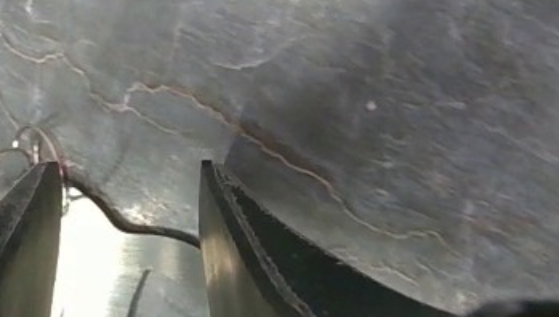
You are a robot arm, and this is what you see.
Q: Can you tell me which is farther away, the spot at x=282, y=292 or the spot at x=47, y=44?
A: the spot at x=47, y=44
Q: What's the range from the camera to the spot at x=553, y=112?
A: about 127 mm
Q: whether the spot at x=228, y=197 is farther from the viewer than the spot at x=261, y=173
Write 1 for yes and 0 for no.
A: 0
